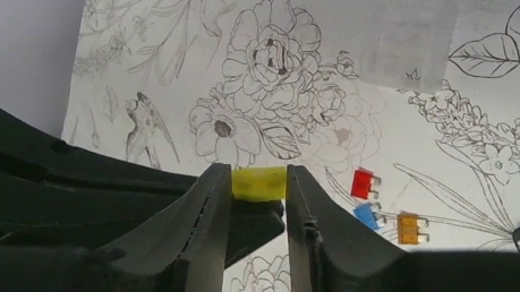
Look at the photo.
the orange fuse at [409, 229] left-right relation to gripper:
right
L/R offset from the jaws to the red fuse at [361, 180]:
right by 7.5 centimetres
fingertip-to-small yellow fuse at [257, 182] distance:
0.5 centimetres
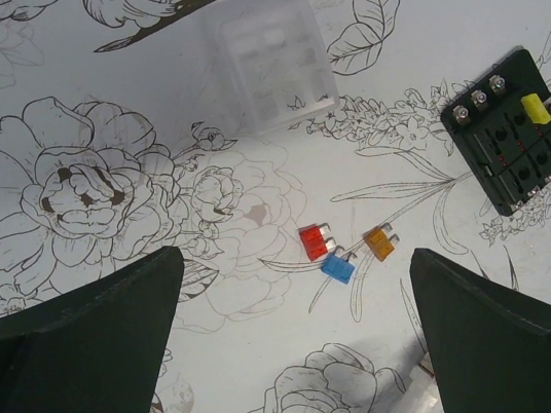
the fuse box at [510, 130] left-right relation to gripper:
right
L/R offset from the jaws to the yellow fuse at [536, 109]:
right by 14.3 centimetres
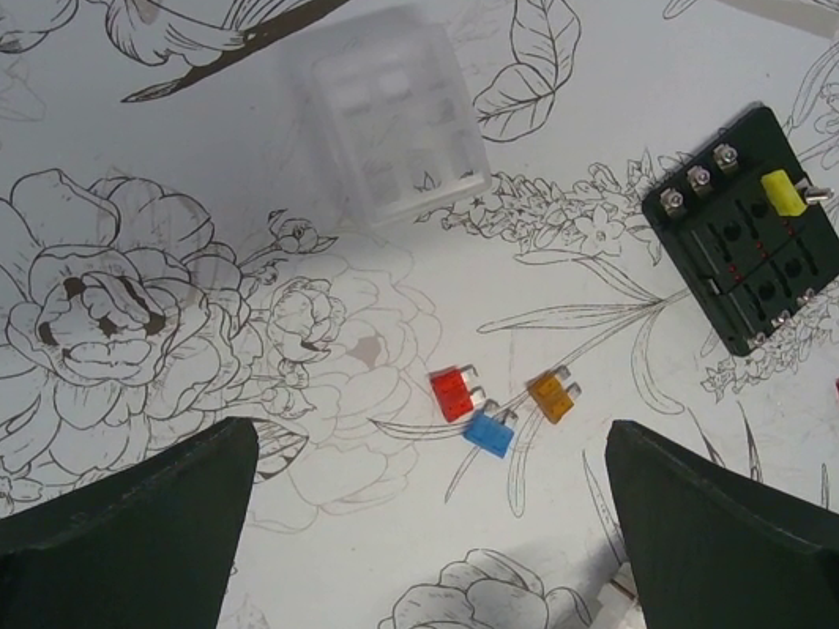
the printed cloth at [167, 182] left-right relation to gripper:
left
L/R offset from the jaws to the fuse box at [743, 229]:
right by 12.9 centimetres
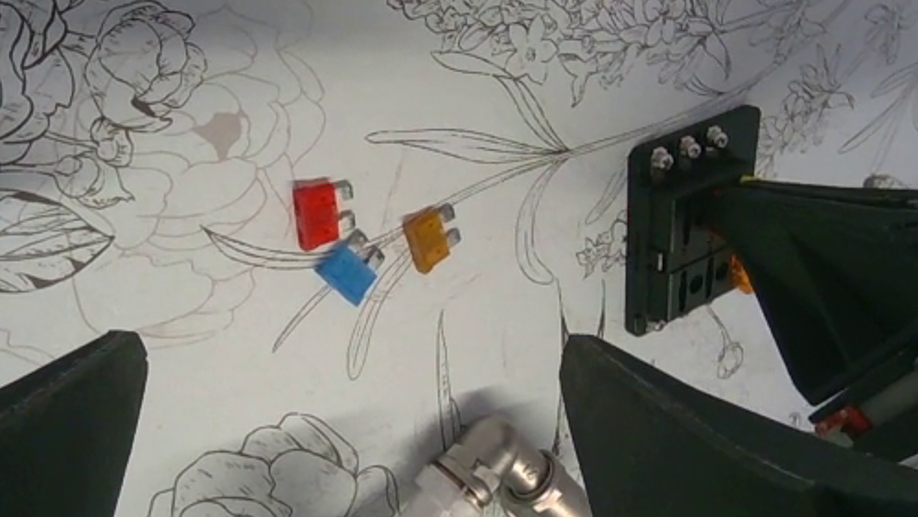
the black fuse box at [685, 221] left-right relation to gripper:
right
